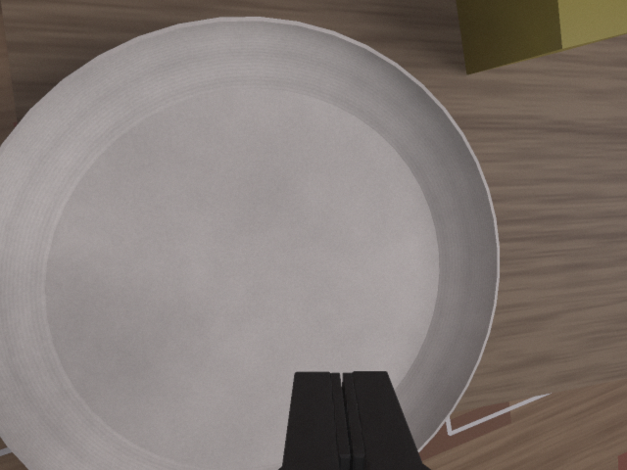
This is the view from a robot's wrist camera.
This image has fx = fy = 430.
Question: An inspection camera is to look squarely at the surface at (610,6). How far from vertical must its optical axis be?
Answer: 0°

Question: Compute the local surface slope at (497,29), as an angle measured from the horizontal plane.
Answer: 90°

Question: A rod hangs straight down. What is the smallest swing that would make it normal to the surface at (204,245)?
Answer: 0°

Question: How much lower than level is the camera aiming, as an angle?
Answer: 71°

